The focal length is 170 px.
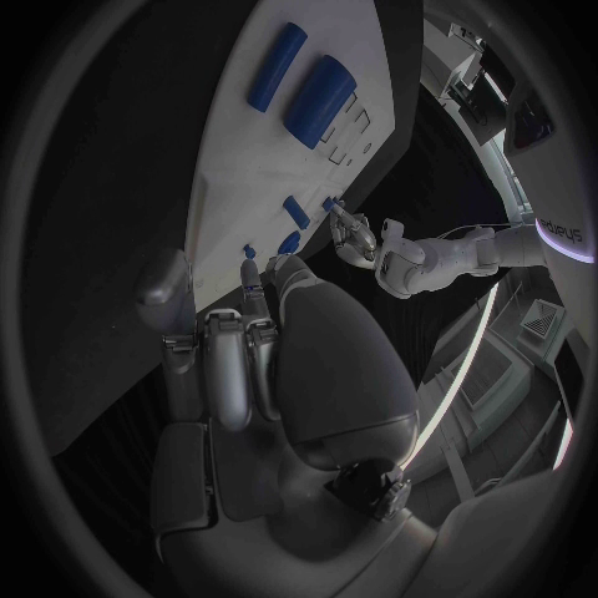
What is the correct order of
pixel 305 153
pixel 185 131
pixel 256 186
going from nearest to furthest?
1. pixel 185 131
2. pixel 256 186
3. pixel 305 153

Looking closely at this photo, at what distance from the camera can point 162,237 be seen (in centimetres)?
11.3

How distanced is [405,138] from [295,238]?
0.481m

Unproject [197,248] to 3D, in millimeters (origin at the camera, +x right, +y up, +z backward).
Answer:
(-88, 37, -135)

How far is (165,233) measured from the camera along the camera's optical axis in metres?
0.113

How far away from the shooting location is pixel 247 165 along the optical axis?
12.5 centimetres

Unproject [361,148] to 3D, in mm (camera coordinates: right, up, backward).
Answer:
(118, 213, -238)

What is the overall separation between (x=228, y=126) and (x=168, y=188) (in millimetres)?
54

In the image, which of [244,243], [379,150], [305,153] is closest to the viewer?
[305,153]

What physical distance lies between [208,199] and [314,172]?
16.5cm

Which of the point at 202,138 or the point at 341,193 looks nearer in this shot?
the point at 202,138

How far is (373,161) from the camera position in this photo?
35.6 cm

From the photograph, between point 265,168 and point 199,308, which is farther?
point 199,308

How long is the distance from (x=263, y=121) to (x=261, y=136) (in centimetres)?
1.2

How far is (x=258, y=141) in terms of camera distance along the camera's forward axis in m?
0.113

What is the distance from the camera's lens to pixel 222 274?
0.239 meters

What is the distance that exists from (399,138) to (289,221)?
0.423m

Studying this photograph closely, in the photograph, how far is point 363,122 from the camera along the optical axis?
152 millimetres

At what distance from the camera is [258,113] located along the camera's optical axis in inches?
3.58

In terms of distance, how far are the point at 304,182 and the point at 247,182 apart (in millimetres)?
100

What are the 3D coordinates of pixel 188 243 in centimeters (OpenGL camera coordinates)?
(-10.1, 4.3, -13.8)

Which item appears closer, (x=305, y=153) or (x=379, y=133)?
(x=305, y=153)

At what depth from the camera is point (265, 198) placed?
164mm
